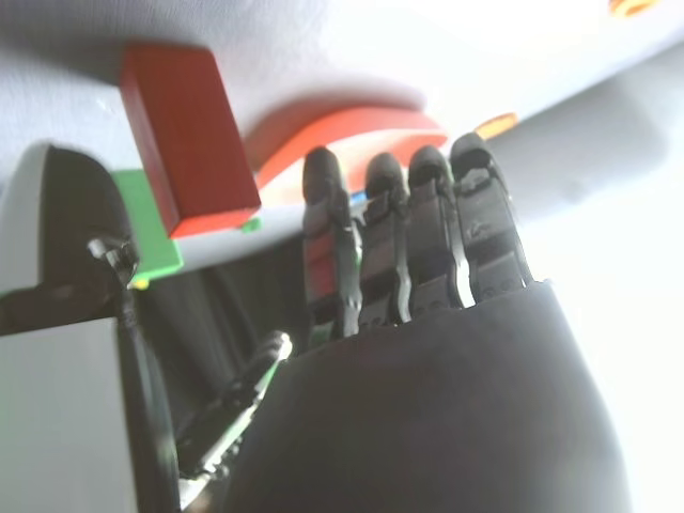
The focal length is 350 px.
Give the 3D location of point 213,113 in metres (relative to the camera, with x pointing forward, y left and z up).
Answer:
(0.122, 0.053, 0.055)

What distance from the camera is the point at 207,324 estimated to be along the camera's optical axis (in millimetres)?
784

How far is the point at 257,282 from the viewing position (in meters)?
0.809

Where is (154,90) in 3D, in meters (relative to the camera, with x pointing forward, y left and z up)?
(0.114, 0.069, 0.060)

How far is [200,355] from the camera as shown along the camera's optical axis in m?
0.775

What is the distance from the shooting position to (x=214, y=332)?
786 mm

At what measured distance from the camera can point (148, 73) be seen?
0.114 m

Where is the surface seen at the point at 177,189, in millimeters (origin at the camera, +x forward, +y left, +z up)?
(111, 59, 26)

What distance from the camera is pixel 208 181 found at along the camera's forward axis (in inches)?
4.58

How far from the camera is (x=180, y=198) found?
111 millimetres

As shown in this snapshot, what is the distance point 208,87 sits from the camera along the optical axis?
0.123 meters

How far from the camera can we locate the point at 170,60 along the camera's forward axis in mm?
119
